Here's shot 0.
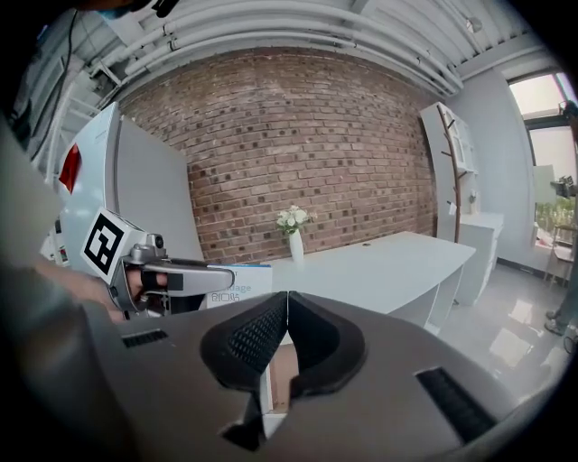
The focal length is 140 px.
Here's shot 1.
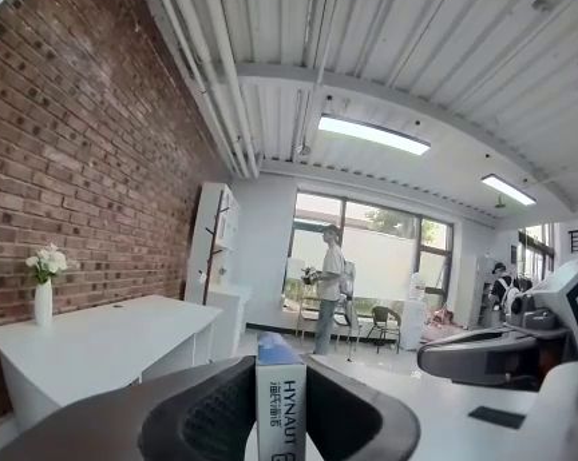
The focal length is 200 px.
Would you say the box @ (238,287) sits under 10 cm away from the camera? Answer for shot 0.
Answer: no
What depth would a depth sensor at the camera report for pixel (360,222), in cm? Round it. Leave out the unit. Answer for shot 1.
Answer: 367
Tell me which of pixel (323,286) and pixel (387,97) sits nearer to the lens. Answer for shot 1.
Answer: pixel (387,97)
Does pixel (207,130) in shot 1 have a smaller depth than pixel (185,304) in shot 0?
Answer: no
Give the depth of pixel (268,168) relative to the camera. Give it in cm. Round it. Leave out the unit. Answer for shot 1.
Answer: 335
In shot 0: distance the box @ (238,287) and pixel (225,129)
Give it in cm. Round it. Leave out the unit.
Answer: 96
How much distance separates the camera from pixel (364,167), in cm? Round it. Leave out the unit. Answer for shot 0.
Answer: 86
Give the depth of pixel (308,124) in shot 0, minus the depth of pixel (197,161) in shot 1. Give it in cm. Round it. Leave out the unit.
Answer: -118
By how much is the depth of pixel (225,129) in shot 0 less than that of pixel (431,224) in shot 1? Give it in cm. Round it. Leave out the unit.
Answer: 310
